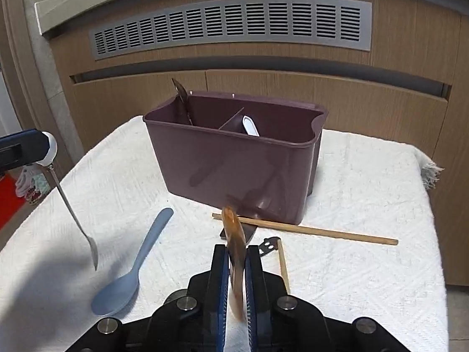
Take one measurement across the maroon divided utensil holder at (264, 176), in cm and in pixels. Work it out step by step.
True size ~ 13.0 cm
Edges: (220, 207), (239, 94)
Size in pixels = sqrt((239 - 220)**2 + (207 - 94)**2) = 115 px
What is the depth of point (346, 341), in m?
0.063
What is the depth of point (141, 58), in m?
0.469
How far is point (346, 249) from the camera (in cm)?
23.6
